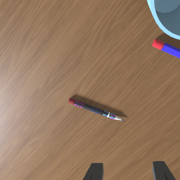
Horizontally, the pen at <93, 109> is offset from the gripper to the left.
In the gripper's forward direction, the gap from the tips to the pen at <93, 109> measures 7.8 inches.
